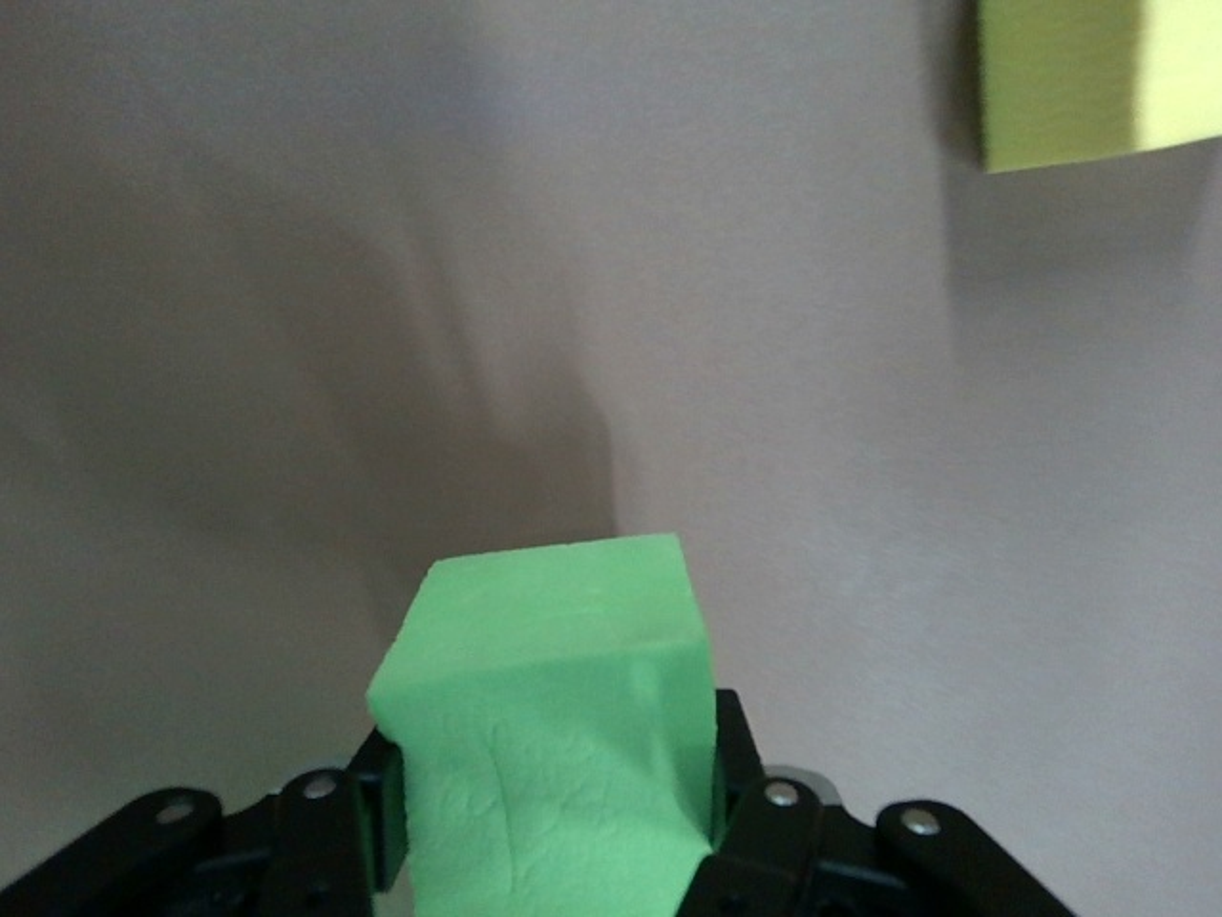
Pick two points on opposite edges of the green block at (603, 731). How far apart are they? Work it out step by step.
Actual size ≈ 5.3 cm
Edges: (403, 751), (714, 720)
Size in pixels = √((714 − 403)² + (751 − 720)²) = 313 px
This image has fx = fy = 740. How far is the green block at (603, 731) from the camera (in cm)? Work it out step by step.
Distance = focal length × actual size ÷ size in pixels = 740 × 5.3 ÷ 313 = 12.5 cm
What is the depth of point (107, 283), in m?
0.19
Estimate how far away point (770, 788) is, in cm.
11.6
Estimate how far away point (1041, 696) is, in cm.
24.0
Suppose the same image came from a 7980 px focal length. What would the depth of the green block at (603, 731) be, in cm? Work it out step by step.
Distance = focal length × actual size ÷ size in pixels = 7980 × 5.3 ÷ 313 = 135.1 cm
